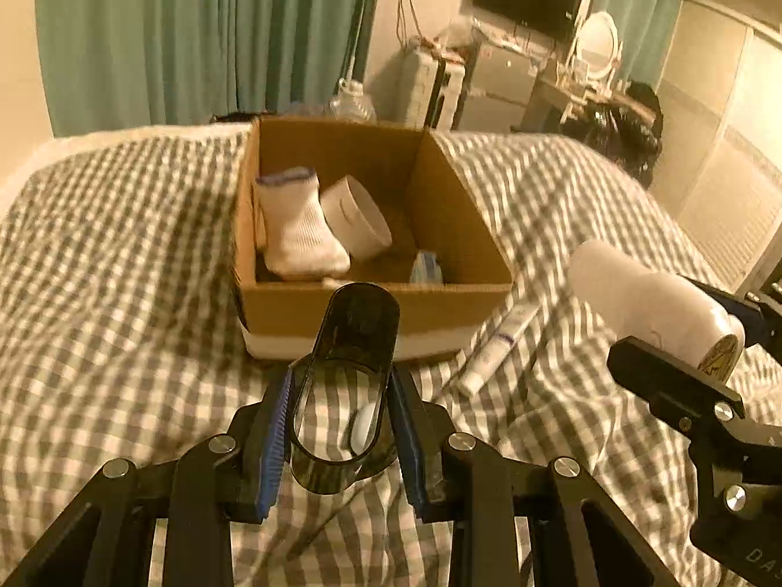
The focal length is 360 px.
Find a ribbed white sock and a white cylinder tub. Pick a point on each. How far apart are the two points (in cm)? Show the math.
Ribbed white sock: at (295, 231), depth ≈ 30.4 cm
White cylinder tub: at (356, 219), depth ≈ 30.6 cm
Gap in the image plane ≈ 5.3 cm
Depth gap = 30.6 − 30.4 = 0.2 cm
Straight-line distance = √(gap in the image plane² + depth gap²) = √(5.3² + 0.2²) = 5.3 cm
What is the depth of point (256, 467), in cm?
7.3
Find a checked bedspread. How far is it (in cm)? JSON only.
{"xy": [62, 295], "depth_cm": 25.4}
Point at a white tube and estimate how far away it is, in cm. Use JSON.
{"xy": [498, 347], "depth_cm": 29.9}
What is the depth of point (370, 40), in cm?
183.0
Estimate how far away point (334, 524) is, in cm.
17.9
